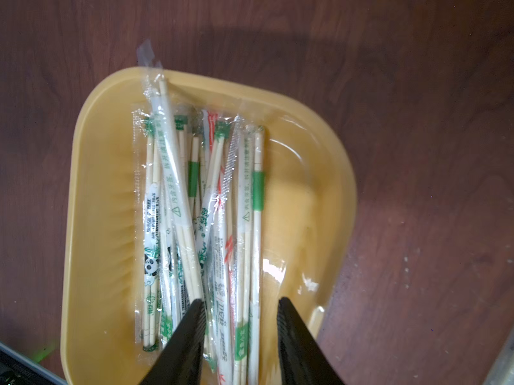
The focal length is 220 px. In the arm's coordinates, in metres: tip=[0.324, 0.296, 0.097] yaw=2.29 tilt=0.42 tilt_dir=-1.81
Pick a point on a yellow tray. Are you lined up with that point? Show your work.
Yellow tray: pixel (310, 205)
Where the gripper would land: (272, 247)
Offset right in the image ≈ 0.027 m
Offset up in the image ≈ 0.032 m
Image right, in the arm's axes = (cos(yaw), sin(yaw)) = (cos(2.29), sin(2.29)) = (-0.659, 0.752)
Image up, in the arm's axes = (-sin(yaw), cos(yaw)) = (-0.752, -0.659)
Move = offset right × image right + offset up × image up = 0.027 × (-0.659, 0.752) + 0.032 × (-0.752, -0.659) = (-0.042, -0.001) m
New position = tip + move = (0.324, 0.296) + (-0.042, -0.001) = (0.282, 0.295) m
Distance to move = √((-0.042)² + (-0.001)²) = 0.042 m
Lined up (within 0.02 m)? 0.042 ≥ 0.02, so no
